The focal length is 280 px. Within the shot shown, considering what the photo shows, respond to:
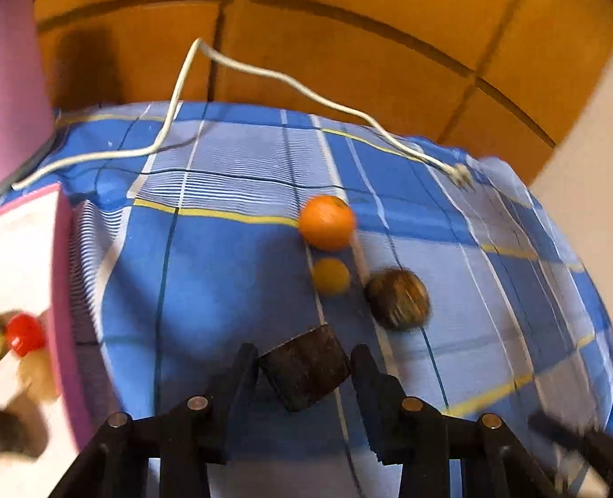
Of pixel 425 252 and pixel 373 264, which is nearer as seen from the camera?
pixel 373 264

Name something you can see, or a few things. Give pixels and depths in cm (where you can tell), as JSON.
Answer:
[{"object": "dark round fruit", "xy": [398, 297], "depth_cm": 16.1}, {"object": "red fruit", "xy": [24, 334]}, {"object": "pink-rimmed white tray", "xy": [62, 306]}, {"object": "small yellow fruit", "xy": [330, 275], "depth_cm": 16.4}]

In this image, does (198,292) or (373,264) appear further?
(373,264)

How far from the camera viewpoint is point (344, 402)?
5.12 inches

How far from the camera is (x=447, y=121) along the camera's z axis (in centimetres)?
39.8

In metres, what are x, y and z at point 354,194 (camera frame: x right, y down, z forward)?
(0.044, -0.050, 0.248)

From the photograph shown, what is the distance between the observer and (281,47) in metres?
0.285

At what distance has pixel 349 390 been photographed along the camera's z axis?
0.135 m

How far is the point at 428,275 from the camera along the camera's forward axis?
21.4 centimetres

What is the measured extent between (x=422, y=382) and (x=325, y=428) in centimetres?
7.3

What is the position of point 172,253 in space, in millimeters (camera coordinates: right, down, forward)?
(-81, 2, 154)

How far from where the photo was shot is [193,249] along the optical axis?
0.530 ft

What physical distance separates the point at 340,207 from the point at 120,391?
16.8 centimetres

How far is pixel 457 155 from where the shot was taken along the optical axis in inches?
17.31

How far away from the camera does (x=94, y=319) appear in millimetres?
103

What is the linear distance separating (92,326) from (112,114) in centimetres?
26.8

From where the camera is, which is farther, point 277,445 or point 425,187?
point 425,187

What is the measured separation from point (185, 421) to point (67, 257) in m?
0.131
